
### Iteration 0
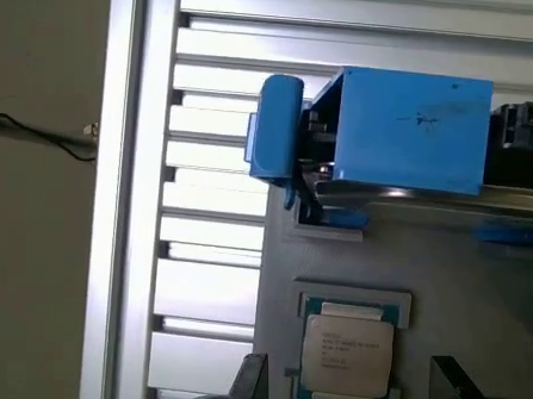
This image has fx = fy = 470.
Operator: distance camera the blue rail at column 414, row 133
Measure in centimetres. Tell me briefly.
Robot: About 7.7 cm.
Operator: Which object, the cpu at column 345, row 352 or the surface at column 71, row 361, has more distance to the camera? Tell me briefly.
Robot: The surface at column 71, row 361 is more distant.
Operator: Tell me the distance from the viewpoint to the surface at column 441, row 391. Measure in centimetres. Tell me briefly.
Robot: Approximately 12.3 cm.
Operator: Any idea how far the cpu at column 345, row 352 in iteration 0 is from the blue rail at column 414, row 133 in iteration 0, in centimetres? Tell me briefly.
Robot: Roughly 15.8 cm in a straight line.

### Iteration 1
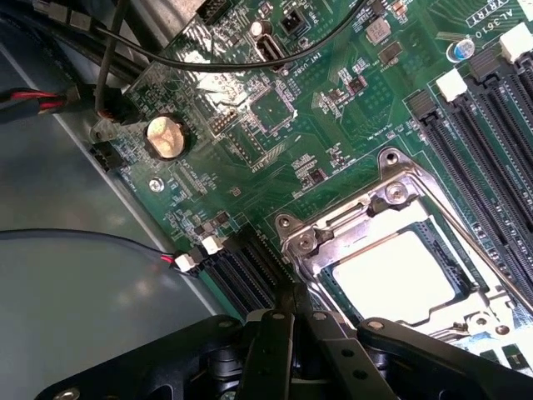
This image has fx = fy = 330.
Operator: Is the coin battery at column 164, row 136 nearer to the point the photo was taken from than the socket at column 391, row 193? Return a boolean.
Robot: false
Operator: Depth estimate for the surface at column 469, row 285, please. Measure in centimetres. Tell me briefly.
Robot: Depth: 14.1 cm.
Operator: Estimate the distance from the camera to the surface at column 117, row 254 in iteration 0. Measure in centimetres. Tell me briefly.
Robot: About 25.0 cm.
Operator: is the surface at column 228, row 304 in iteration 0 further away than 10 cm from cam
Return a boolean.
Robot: true
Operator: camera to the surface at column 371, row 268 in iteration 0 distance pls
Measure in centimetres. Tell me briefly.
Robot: That's 22.5 cm.
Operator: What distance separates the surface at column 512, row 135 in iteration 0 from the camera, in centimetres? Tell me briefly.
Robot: Around 8.1 cm.
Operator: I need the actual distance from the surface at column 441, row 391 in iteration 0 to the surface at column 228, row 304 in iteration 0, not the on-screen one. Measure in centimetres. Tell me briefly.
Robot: The distance is about 13.7 cm.
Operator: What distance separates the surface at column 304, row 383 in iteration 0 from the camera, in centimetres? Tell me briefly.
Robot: I'd estimate 21.4 cm.
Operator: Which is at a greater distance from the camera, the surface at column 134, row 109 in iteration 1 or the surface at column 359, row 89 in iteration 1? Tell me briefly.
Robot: The surface at column 134, row 109 in iteration 1.
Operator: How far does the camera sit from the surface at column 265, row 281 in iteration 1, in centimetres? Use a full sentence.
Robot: The surface at column 265, row 281 in iteration 1 sits about 17.1 cm away.
